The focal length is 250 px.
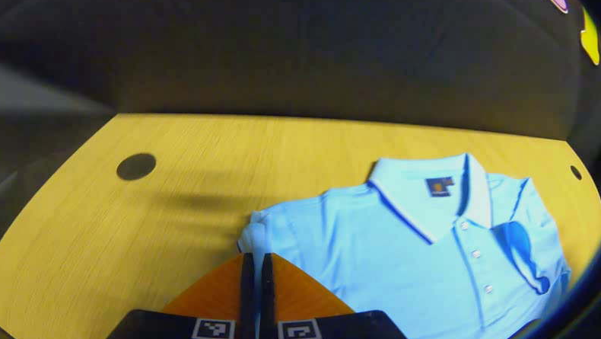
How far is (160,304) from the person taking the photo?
139 millimetres

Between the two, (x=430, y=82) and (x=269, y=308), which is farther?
(x=430, y=82)

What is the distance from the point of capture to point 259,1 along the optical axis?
0.17 metres

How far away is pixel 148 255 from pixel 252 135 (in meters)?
0.20

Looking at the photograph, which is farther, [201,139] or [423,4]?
[201,139]

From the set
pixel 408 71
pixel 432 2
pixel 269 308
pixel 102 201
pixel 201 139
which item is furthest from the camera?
pixel 201 139

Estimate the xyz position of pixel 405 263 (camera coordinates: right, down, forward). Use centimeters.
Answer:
(9.3, 9.2, 18.4)

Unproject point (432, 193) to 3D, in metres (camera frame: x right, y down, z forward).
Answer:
(0.151, 0.034, 0.250)

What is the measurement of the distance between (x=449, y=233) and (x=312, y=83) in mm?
239

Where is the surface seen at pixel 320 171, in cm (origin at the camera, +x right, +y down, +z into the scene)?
(2.2, 0.3, 26.3)

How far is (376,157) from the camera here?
0.941ft

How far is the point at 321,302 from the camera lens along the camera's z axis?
0.09 m

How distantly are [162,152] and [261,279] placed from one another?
224mm

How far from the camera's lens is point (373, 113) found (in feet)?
1.03

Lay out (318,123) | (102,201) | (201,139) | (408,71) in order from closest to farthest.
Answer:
1. (102,201)
2. (408,71)
3. (201,139)
4. (318,123)

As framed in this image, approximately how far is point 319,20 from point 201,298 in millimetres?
253

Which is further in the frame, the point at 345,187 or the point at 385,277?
the point at 345,187

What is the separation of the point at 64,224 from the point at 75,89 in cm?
23.7

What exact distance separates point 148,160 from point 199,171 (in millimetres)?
72

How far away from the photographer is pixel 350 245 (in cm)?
20.1

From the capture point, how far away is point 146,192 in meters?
0.22

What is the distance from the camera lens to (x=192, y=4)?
0.16 m

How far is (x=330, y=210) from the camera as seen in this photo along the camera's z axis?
0.23m
